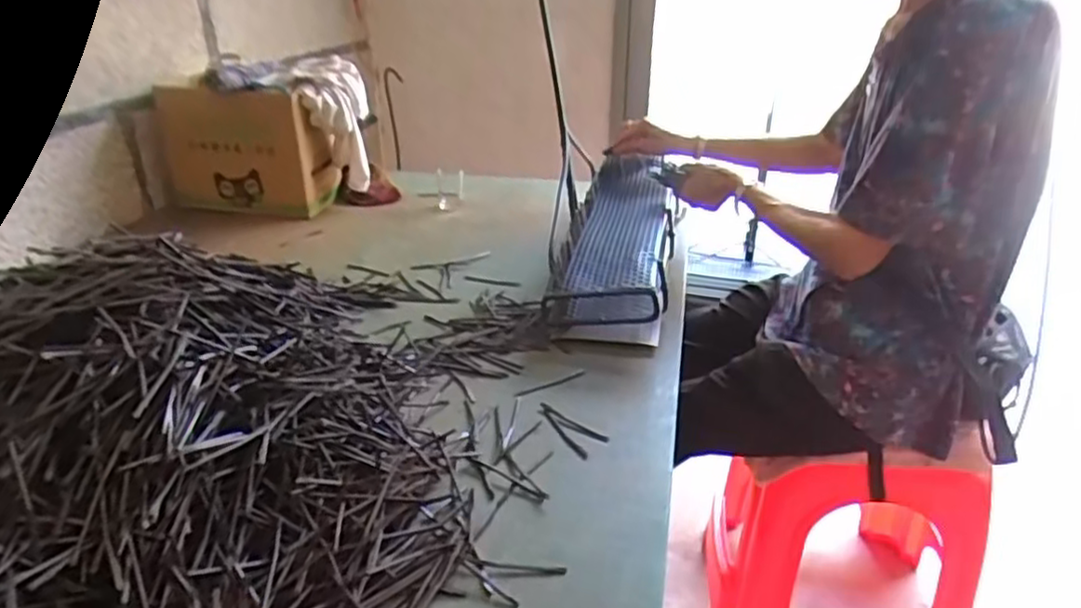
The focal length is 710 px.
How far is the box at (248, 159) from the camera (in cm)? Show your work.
Endpoints: (162, 154), (341, 169)
Physical span ~ 35.3 cm
Span in the image = sqrt((341 - 162)**2 + (169 - 154)**2) = 180 px
Depth = focal length * physical span / span in the image = 710 * 35.3 / 180 = 139.2 cm
